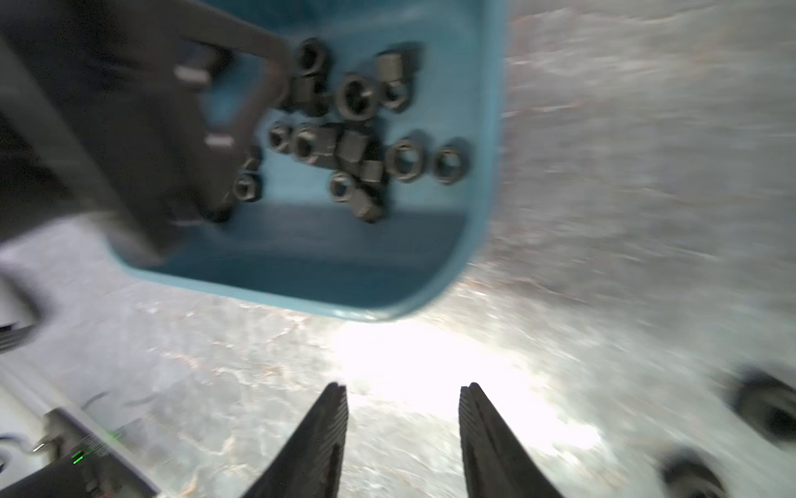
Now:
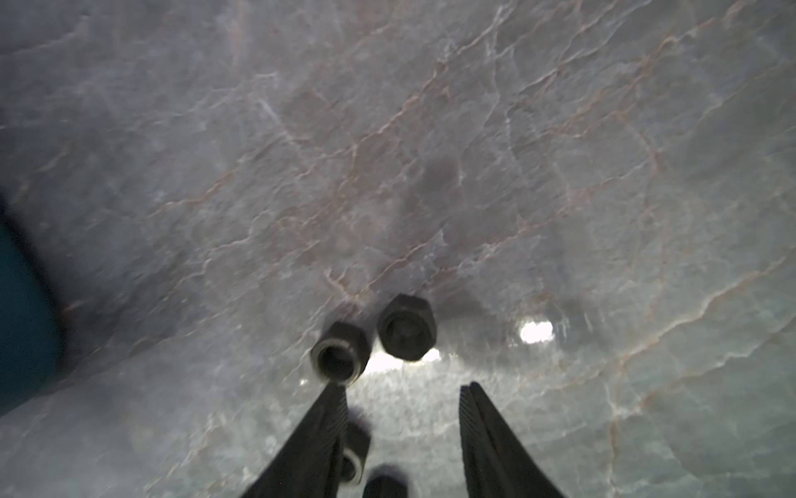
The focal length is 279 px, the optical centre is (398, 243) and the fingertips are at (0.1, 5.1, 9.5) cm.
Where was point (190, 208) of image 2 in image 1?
[667, 205]
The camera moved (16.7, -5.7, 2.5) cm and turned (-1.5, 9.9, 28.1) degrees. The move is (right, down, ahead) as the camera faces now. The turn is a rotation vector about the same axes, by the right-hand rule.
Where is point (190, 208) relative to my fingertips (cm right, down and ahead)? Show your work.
Match in image 1: (667, 205)
Lens distortion: small
Without the rotation = (667, 205) rotated by (1.5, -9.9, -28.1) degrees = (547, 105)
Parallax in x = 547 - 190 = 357 px
Pixels from centre = 547 - 398 = 149 px
Depth = (focal length · move right - pixels from centre · move ahead) / parallax = (279 · 16.7 - 149 · 2.5) / 357 = (4659.3 - 372.5) / 357 = 4286.8 / 357 = 12.0 cm
Right of the camera = (x - centre x) · depth / focal length = (190 - 398) · 12.0 / 279 = -8.9 cm
Down from the camera = (y - centre y) · depth / focal length = (208 - 243) · 12.0 / 279 = -1.5 cm
Offset = (right, down, depth) - fingertips = (-8.9, -1.5, 12.0) - (0.1, 5.1, 9.5) = (-9.0, -6.6, 2.5) cm
Between the fingers? no
